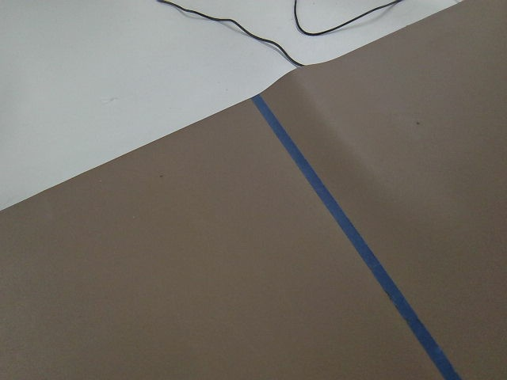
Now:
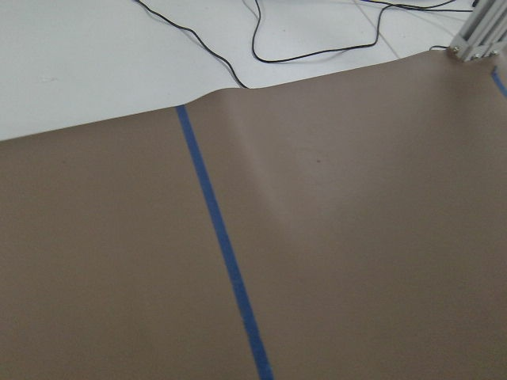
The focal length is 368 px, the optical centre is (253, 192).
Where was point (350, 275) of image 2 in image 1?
[492, 236]
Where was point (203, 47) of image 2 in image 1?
[246, 34]
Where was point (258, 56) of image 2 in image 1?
[305, 31]
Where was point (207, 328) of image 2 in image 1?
[357, 319]
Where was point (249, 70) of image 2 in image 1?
[301, 47]
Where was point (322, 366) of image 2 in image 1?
[491, 338]
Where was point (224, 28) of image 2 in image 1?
[263, 10]
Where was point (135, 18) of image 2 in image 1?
[171, 21]
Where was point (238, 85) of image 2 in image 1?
[294, 66]
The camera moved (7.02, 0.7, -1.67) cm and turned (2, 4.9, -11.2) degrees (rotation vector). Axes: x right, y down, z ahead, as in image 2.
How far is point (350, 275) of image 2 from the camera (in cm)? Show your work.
Same point in image 1: (492, 236)
Lens distortion: small
Without the rotation = (492, 236) rotated by (-2, -4.9, 11.2) degrees = (438, 287)
Disparity in x = 438 - 350 = 88 px
Pixels from centre = 438 - 253 = 185 px
Depth = (focal length * move right - pixels from centre * move ahead) / disparity = (368 * 7.02 - 185 * (-1.67)) / 88 = (2583.36 - (-308.95)) / 88 = 2892.31 / 88 = 32.9 cm
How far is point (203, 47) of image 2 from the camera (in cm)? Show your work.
Same point in image 1: (246, 34)
Lens distortion: small
Without the rotation = (246, 34) rotated by (-2, -4.9, 11.2) degrees = (244, 47)
Disparity in x = 244 - 203 = 41 px
Pixels from centre = 244 - 253 = -9 px
Depth = (focal length * move right - pixels from centre * move ahead) / disparity = (368 * 7.02 - (-9) * (-1.67)) / 41 = (2583.36 - 15.03) / 41 = 2568.33 / 41 = 62.6 cm
